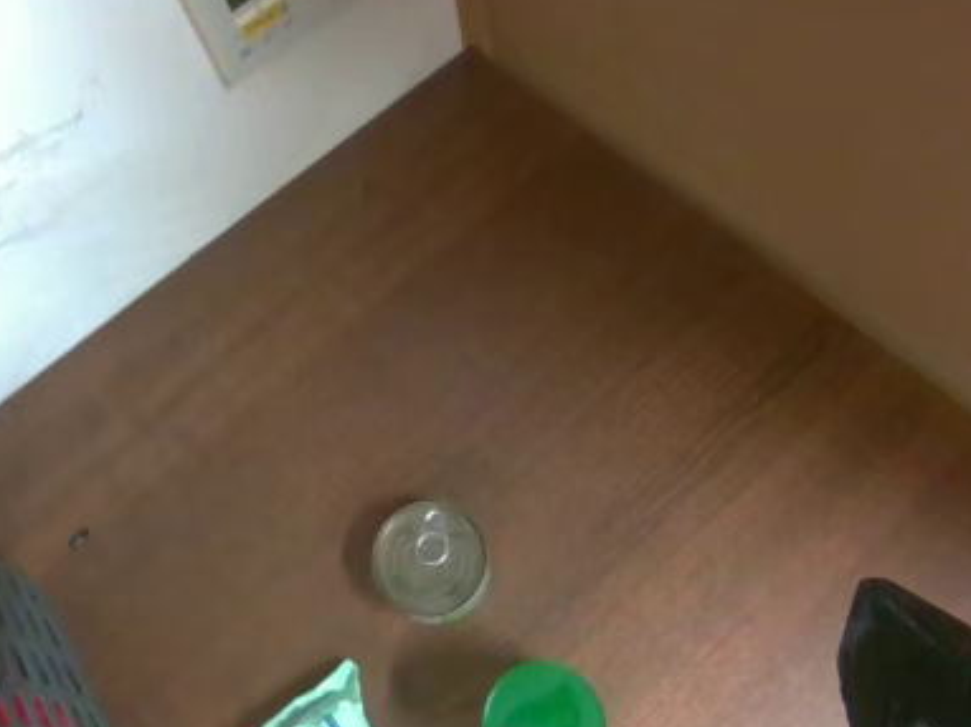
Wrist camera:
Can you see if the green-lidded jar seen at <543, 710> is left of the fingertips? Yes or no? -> No
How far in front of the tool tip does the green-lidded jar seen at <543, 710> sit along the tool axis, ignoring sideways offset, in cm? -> Around 23.9 cm to go.
